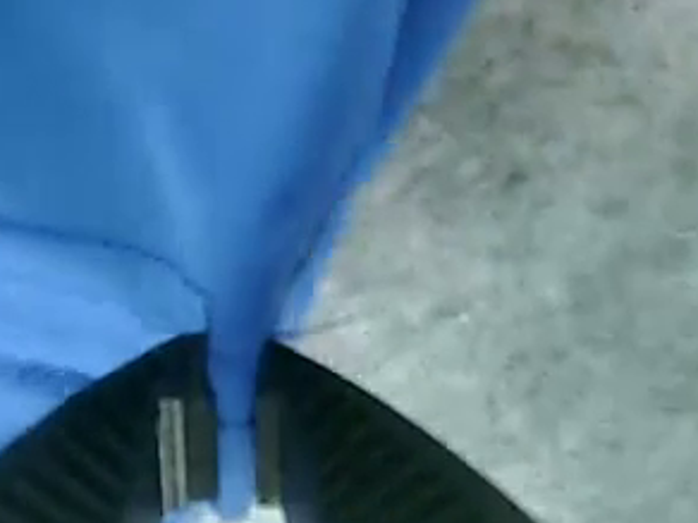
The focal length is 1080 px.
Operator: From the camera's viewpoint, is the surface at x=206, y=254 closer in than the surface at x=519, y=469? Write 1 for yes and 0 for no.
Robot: 1
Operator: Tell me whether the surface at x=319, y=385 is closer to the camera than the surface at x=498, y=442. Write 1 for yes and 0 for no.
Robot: 1
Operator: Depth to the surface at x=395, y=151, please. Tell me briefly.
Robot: It's roughly 13.9 cm from the lens.
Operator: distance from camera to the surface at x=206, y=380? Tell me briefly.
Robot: The surface at x=206, y=380 sits about 12.7 cm away.
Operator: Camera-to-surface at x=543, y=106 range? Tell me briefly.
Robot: It's roughly 13.9 cm from the lens.
